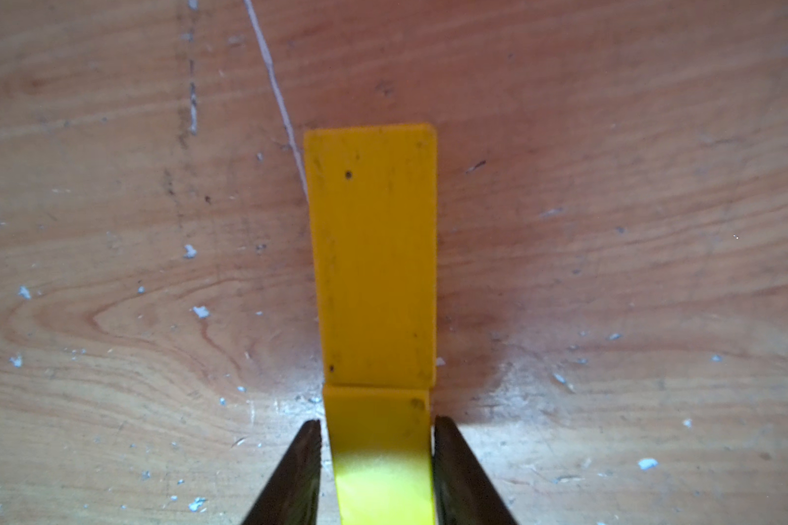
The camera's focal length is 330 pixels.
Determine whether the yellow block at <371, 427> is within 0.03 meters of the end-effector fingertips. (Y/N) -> Y.
